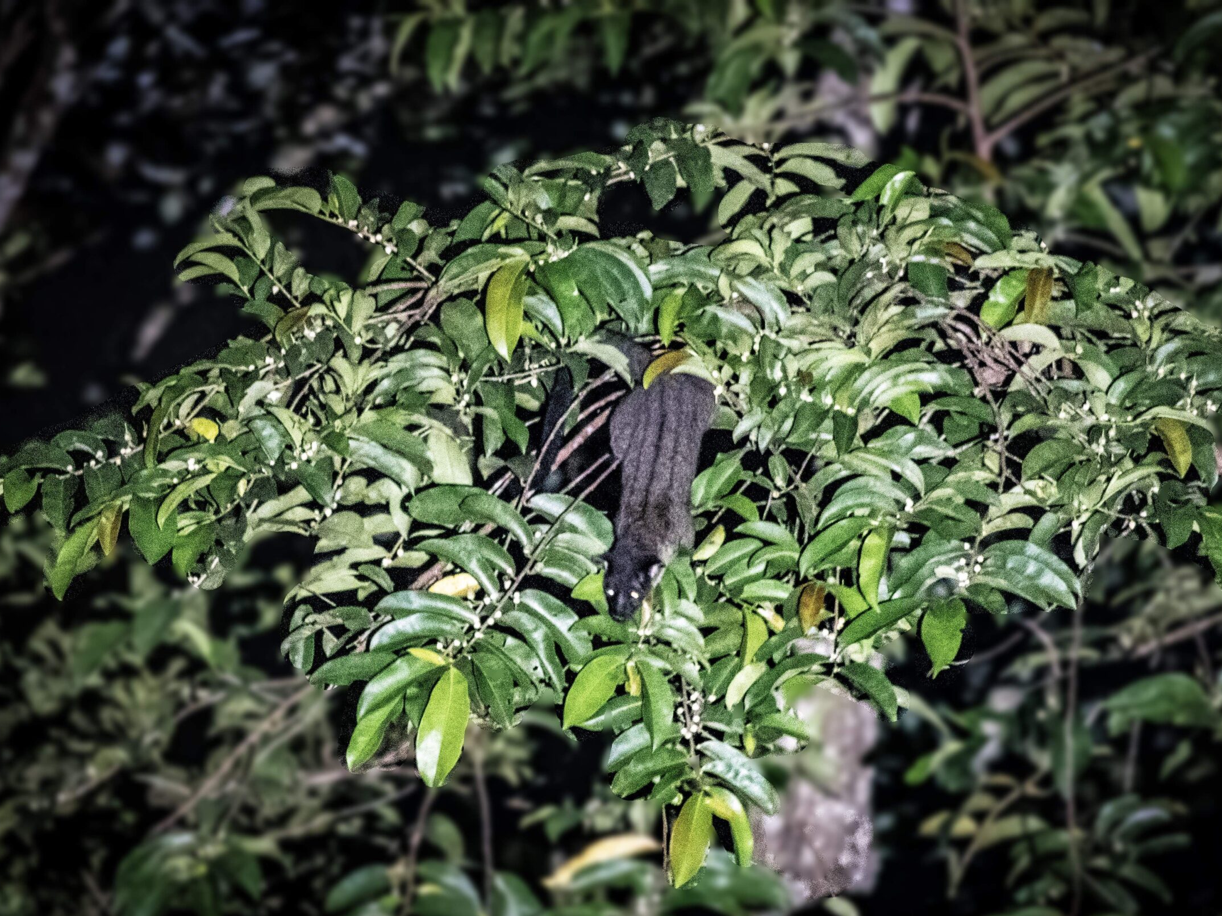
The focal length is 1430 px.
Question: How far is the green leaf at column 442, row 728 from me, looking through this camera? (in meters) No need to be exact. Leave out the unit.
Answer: 2.1

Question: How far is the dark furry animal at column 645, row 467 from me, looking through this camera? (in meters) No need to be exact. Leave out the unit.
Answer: 2.2

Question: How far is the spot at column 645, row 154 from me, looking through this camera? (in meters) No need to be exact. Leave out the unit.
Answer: 2.4

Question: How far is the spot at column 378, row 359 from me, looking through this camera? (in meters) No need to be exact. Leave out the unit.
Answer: 2.3

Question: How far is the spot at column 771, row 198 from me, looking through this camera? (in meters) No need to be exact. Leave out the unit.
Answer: 2.5

